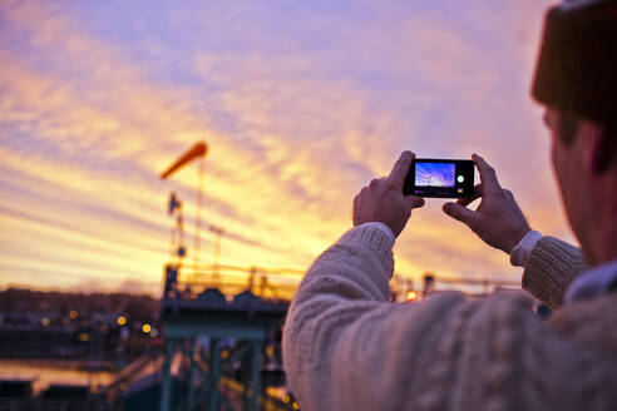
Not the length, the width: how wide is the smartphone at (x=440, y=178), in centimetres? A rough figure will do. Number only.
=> 6
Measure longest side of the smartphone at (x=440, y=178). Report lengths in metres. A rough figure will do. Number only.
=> 0.12
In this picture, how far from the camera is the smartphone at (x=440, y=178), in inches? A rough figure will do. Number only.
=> 57
